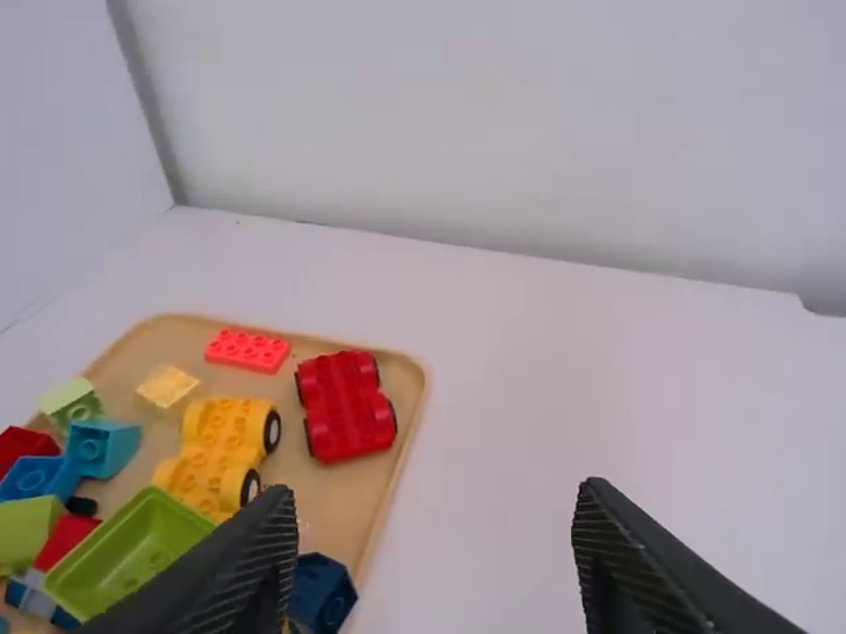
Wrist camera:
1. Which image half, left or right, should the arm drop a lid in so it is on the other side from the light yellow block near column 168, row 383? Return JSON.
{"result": "right"}
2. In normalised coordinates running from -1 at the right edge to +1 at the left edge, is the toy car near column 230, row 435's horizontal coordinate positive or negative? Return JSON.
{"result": "positive"}
